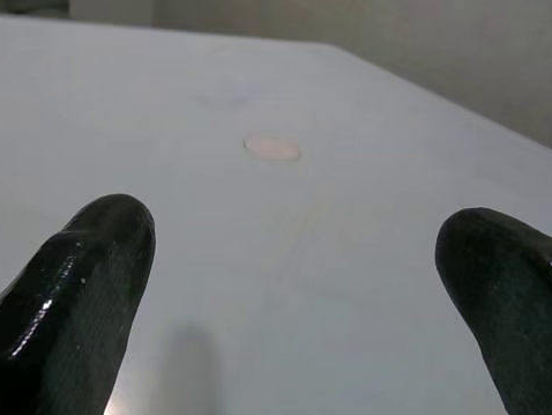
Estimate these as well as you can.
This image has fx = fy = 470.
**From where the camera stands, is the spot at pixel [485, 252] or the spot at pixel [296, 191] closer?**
spot at pixel [485, 252]

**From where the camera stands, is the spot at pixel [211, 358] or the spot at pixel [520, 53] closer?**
spot at pixel [211, 358]

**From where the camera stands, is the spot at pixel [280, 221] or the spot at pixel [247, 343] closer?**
spot at pixel [247, 343]

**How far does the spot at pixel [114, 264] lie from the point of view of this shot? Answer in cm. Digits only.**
7.8

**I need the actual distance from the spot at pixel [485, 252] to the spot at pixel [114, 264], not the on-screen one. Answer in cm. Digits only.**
6.7

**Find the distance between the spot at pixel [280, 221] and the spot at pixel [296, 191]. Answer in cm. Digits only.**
4.6

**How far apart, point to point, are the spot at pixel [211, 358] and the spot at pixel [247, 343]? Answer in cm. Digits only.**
1.9

